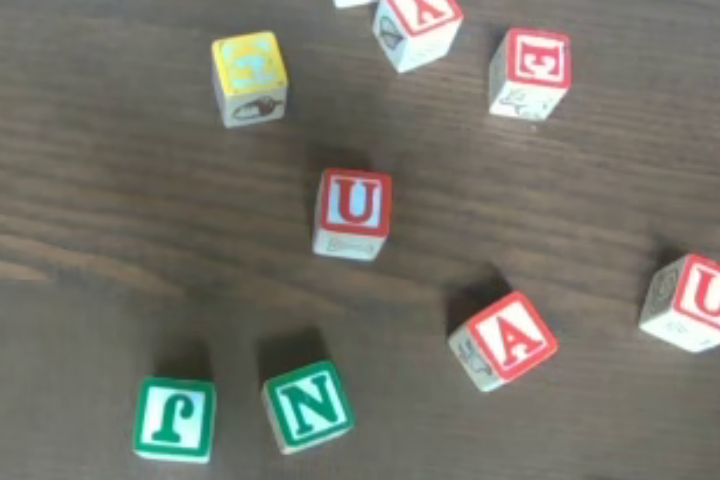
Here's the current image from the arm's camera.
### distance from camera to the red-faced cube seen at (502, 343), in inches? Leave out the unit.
12.5

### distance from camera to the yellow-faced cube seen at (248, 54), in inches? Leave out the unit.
13.8

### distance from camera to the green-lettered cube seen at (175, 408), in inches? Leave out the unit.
11.9

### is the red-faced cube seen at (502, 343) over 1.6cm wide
Yes

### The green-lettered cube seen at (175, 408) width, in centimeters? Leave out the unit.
3.0

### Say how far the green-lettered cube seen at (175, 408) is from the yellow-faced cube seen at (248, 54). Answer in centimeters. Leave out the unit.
16.6

